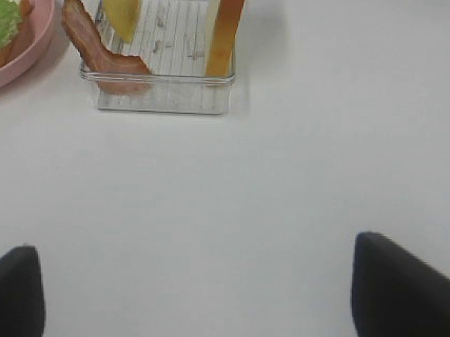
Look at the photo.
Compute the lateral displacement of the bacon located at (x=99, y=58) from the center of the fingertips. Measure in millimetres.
71 millimetres left.
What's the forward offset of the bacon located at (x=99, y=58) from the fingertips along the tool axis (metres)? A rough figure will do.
~0.36 metres.
